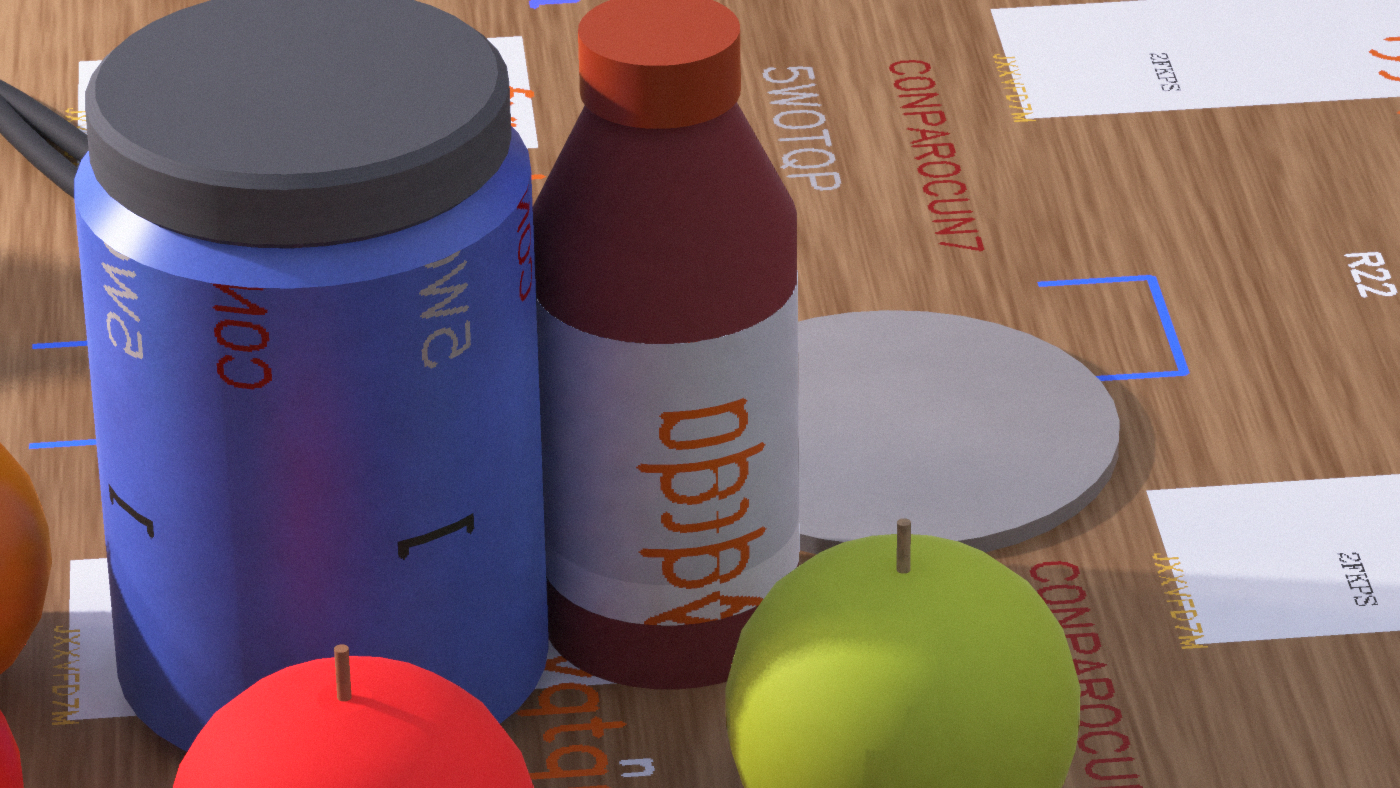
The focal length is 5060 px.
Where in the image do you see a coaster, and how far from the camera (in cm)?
[944,430], 105.3 cm

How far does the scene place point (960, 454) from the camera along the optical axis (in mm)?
1045

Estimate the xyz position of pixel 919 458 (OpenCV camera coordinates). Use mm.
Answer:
(45, 13, 1044)

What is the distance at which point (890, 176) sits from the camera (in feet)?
3.793

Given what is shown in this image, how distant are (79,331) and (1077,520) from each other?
22.7cm

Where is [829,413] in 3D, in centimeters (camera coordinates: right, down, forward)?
(2.7, 0.4, 106.0)

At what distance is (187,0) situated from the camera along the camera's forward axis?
1.238 metres

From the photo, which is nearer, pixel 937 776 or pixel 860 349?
pixel 937 776

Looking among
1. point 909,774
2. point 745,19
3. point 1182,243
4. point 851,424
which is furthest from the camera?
point 745,19

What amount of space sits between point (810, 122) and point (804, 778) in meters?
0.310

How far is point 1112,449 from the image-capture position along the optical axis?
1046mm

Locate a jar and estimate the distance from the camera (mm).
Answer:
[312,352], 900 mm

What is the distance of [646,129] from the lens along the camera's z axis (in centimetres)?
93.1

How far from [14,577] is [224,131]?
10.8 centimetres

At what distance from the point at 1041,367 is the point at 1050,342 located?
0.71 inches

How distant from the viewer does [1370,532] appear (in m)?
1.025

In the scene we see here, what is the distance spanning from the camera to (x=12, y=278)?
1.122m

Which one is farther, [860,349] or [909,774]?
[860,349]

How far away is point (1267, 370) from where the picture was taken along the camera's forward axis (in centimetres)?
108.0
